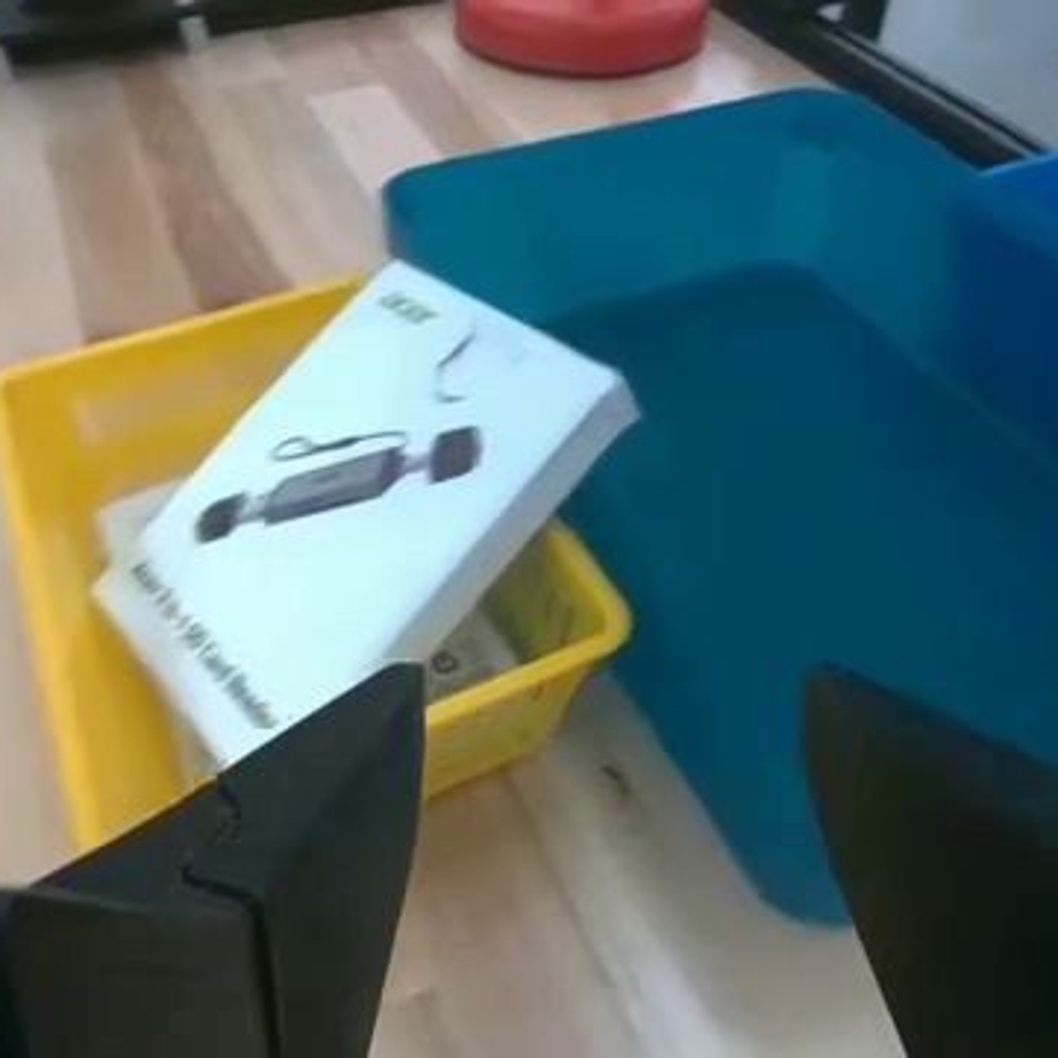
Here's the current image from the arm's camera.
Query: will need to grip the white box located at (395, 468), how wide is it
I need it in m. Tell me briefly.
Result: roughly 0.117 m
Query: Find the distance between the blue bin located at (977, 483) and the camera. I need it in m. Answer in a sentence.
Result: The camera is 0.313 m from the blue bin located at (977, 483).
